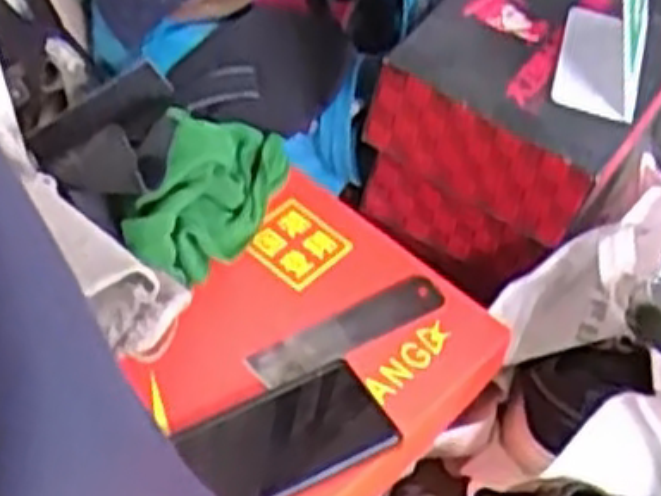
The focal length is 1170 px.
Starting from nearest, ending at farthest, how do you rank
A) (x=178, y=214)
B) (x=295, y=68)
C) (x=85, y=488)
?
(x=85, y=488), (x=178, y=214), (x=295, y=68)

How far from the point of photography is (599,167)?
0.792m

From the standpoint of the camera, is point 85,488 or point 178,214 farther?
point 178,214

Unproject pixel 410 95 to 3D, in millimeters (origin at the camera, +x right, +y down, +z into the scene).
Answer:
(54, -104, 831)

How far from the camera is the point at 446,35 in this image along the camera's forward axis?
0.898 metres

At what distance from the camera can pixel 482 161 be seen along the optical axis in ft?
2.675

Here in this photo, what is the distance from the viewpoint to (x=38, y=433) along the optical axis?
0.718ft

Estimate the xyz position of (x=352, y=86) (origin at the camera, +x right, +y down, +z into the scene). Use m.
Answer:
(0.014, -0.113, 0.848)

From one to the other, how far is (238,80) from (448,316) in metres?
0.228

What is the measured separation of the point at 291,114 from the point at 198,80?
8.0 centimetres

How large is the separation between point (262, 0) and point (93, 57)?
5.25 inches

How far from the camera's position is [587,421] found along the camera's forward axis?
79.4 centimetres

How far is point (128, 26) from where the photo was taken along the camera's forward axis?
84.0cm

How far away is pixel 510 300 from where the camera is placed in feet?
2.848

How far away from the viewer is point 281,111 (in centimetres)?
85.8

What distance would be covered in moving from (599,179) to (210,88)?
0.285 meters

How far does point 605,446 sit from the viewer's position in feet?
2.642

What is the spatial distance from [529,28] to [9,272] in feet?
2.331

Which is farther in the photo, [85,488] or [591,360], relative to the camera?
[591,360]

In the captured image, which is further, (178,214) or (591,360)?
(591,360)

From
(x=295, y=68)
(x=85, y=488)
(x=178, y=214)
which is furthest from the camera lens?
(x=295, y=68)

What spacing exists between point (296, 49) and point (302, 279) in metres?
0.170

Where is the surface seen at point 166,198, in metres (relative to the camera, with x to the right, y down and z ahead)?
(-0.109, -0.033, 0.775)
